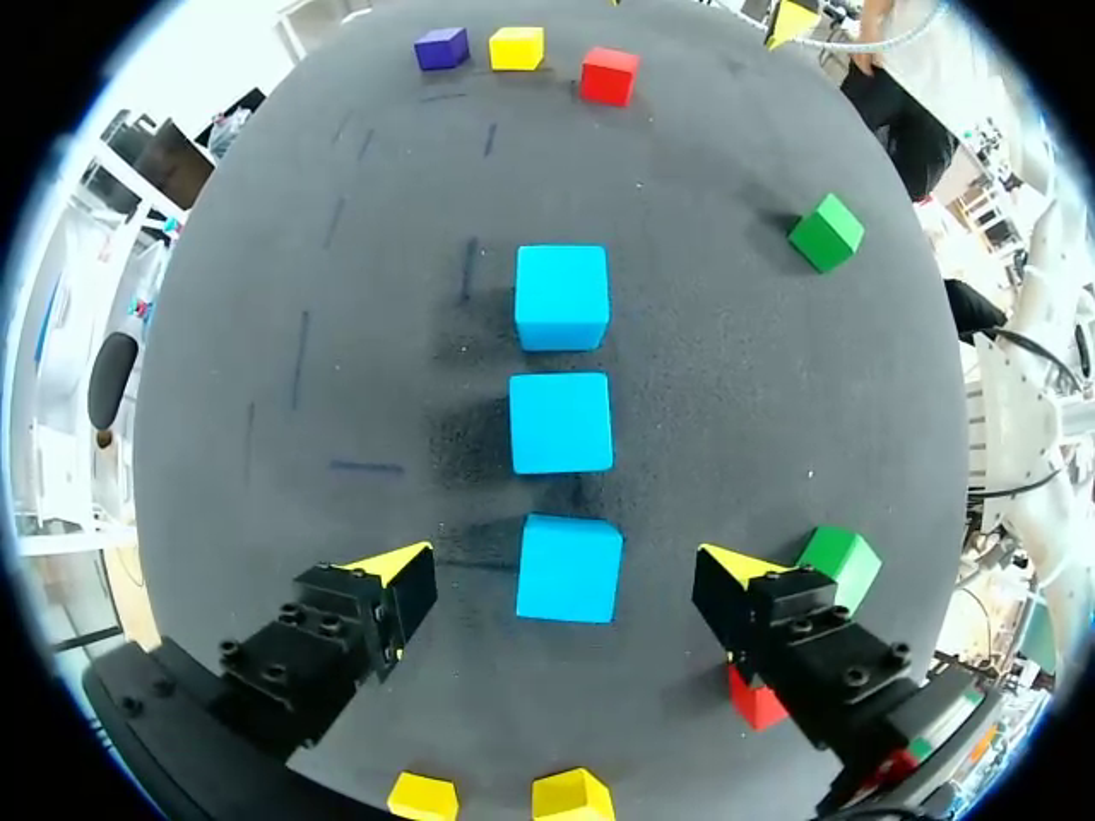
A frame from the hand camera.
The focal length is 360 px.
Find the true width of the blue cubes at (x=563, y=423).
1.2 inches

